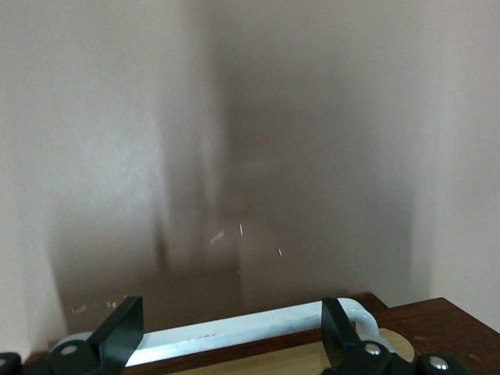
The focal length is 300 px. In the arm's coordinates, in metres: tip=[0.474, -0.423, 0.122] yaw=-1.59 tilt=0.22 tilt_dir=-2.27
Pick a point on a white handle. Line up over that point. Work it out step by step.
White handle: pixel (250, 328)
Going straight down, the gripper lands at: (233, 305)
Gap right in the picture ≈ 0.006 m
Gap up in the picture ≈ -0.004 m
Picture right, in the arm's axes = (cos(yaw), sin(yaw)) = (cos(-1.59), sin(-1.59)) = (-0.019, -1.000)
Picture up, in the arm's axes = (-sin(yaw), cos(yaw)) = (1.000, -0.019)
Move = gap right * picture right + gap up * picture up = 0.006 * (-0.019, -1.000) + (-0.004) * (1.000, -0.019) = (-0.004, -0.006) m
Target = tip + move = (0.474, -0.423) + (-0.004, -0.006) = (0.470, -0.429) m
Length of the move = sqrt((-0.004)^2 + (-0.006)^2) = 0.007 m
Lined up before the move (within 0.02 m)? 0.007 < 0.02, so yes
